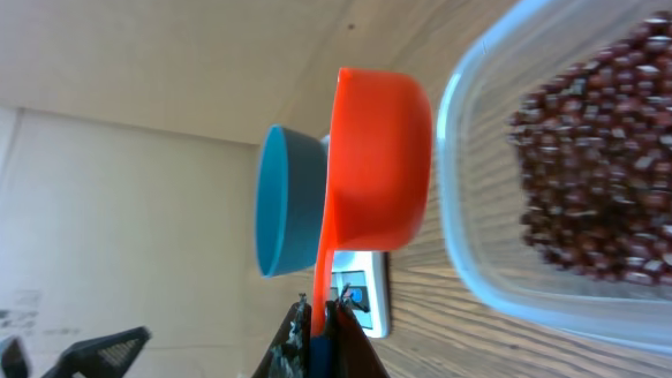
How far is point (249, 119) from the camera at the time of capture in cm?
95.4

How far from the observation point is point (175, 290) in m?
1.09

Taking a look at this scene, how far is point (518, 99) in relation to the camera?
9.17 inches

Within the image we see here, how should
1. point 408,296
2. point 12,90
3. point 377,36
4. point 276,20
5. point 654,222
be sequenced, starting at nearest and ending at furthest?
point 654,222
point 408,296
point 377,36
point 276,20
point 12,90

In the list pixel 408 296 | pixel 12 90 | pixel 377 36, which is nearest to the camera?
pixel 408 296

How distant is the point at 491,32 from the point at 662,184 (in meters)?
0.08

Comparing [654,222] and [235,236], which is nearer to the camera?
[654,222]

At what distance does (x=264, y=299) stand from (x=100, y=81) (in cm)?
58.5

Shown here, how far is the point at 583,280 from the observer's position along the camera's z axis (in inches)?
6.76

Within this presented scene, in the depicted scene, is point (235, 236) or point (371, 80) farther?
point (235, 236)

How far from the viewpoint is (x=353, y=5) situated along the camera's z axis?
0.51 meters

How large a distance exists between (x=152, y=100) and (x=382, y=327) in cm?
76.1

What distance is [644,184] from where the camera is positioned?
0.14m

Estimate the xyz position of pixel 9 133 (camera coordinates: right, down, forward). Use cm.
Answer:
(-86.8, -14.9, 97.6)

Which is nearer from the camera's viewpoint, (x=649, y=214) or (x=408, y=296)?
(x=649, y=214)

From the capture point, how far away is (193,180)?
43.98 inches

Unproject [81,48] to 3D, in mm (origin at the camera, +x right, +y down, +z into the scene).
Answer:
(-449, -247, 647)

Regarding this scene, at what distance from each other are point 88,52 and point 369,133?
75.4 cm

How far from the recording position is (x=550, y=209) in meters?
0.17

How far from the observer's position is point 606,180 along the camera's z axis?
0.15m

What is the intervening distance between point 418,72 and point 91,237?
1050mm

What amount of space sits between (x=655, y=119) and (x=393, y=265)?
246 millimetres

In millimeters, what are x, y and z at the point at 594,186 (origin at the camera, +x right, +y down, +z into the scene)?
(105, -1, 152)
